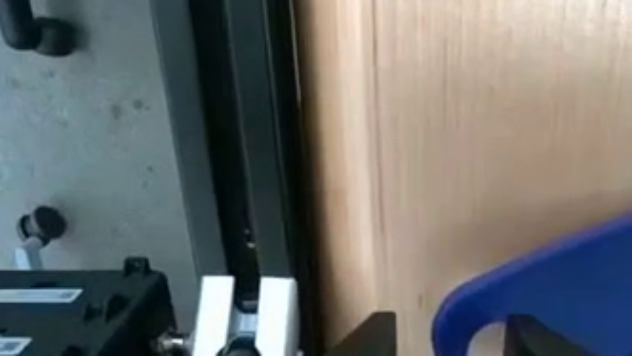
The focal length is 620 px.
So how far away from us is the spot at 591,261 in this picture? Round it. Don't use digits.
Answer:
eleven centimetres
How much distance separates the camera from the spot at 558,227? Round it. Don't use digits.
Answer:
eleven centimetres
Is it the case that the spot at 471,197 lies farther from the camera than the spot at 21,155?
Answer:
no
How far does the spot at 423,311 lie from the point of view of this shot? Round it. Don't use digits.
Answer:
twelve centimetres
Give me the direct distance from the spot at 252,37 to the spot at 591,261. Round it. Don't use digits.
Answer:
seven centimetres
